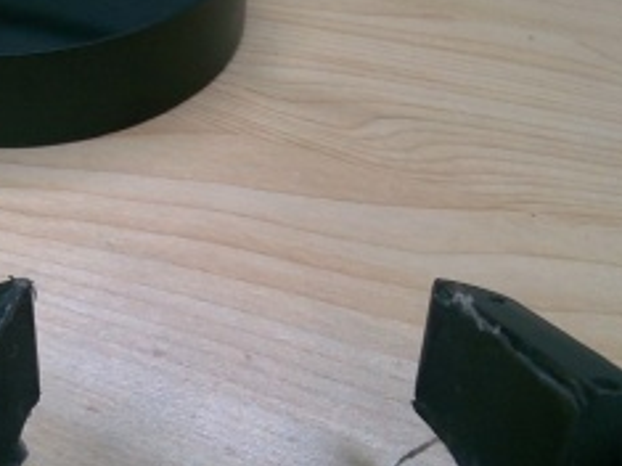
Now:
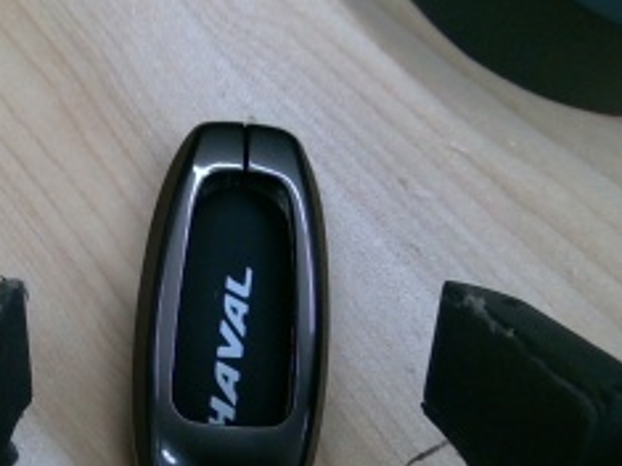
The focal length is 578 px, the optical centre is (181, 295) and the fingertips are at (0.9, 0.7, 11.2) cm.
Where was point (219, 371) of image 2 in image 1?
out of view
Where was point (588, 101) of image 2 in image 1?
[72, 133]
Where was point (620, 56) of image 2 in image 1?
[24, 77]
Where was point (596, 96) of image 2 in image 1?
[69, 126]
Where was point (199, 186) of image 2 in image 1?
out of view
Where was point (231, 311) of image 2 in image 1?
out of view
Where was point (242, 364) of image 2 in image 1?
out of view
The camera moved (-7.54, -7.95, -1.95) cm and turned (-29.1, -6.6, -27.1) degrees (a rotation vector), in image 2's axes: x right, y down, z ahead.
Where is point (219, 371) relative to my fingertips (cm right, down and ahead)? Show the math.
Match in image 1: out of view, so can't triangulate
Estimated depth ≈ 12.1 cm
Right of the camera = (x - centre x) × depth / focal length = (219 - 181) × 12.1 / 578 = 0.8 cm
Down from the camera = (y - centre y) × depth / focal length = (371 - 295) × 12.1 / 578 = 1.6 cm
Offset = (right, down, depth) - fingertips = (0.8, 1.6, 12.1) - (0.9, 0.7, 11.2) = (-0.1, 0.9, 0.9) cm
Would the fingertips close on that exact spot? maybe
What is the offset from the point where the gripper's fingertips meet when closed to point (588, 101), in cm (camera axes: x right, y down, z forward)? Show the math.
Match in image 1: (72, 133)
Lens distortion: small
With the camera's turn undone = (72, 133) rotated by (29.1, 6.6, 27.1) degrees = (314, -294)
Disparity in y = -294 - 101 = -395 px
Pixels from centre = -294 - 295 = -589 px
Depth = (focal length × move down - pixels from centre × move ahead) / disparity = (578 × (-7.95) - (-589) × (-1.95)) / (-395) = (-4595.1 - 1148.55) / (-395) = -5743.65 / (-395) = 14.5 cm
Right of the camera ≈ 10.3 cm
Down from the camera ≈ -5.0 cm
Offset = (right, down, depth) - fingertips = (10.3, -5.0, 14.5) - (0.9, 0.7, 11.2) = (9.4, -5.7, 3.3) cm
Would the fingertips close on that exact spot? no
